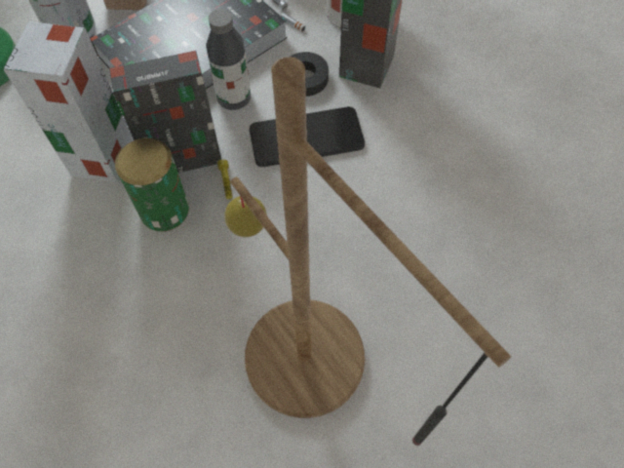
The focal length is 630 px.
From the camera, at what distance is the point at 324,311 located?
0.75 m

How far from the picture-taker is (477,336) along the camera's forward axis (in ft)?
0.92

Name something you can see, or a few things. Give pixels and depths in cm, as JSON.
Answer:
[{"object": "box", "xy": [169, 107], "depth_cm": 73.8}, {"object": "ball", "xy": [243, 218], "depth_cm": 56.9}, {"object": "pen", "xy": [429, 425], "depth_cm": 42.0}]

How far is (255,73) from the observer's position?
3.076 feet

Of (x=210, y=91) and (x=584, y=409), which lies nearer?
(x=584, y=409)

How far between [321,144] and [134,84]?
0.28 m

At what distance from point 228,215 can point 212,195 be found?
0.27 meters

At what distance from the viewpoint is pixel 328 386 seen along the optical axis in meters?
0.71

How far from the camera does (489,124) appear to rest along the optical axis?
2.920ft

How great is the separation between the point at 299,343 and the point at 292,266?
0.628 feet

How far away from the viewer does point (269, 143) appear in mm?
868

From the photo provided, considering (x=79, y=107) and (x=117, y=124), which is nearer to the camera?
(x=79, y=107)

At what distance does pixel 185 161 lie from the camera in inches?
32.96

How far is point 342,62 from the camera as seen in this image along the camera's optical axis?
0.90m

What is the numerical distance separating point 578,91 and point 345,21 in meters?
0.35

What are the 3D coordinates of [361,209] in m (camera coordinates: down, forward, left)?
(-0.013, 0.320, -0.025)

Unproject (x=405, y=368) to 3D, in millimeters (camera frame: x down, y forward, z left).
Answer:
(154, 730, -107)

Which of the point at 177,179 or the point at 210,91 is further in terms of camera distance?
the point at 210,91
